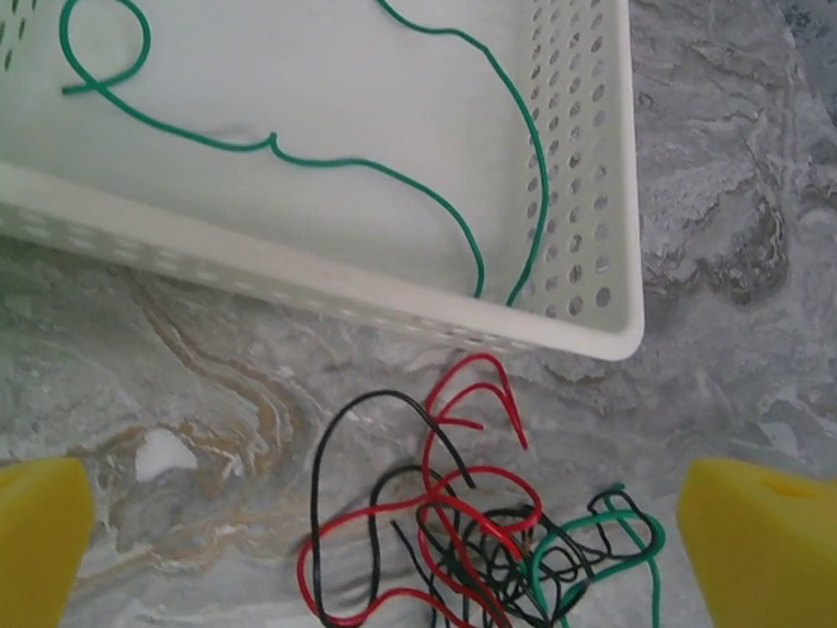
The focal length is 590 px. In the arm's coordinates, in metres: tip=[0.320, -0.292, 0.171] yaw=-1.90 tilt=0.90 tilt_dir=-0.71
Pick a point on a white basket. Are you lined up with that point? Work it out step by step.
White basket: at (293, 284)
Spot straight below the gripper: (209, 495)
Gap right in the image: about 0.004 m
Gap up in the image: about 0.059 m
Image right, in the arm's axes = (cos(yaw), sin(yaw)) = (cos(-1.90), sin(-1.90)) = (-0.323, -0.946)
Image up, in the arm's axes = (-sin(yaw), cos(yaw)) = (0.946, -0.323)
Move = gap right * image right + gap up * image up = 0.004 * (-0.323, -0.946) + 0.059 * (0.946, -0.323) = (0.055, -0.023) m
Goal = tip + move = (0.320, -0.292) + (0.055, -0.023) = (0.375, -0.315) m
Distance to move = sqrt(0.055^2 + (-0.023)^2) = 0.060 m
Lined up (within 0.02 m)? 0.060 >= 0.02, so no
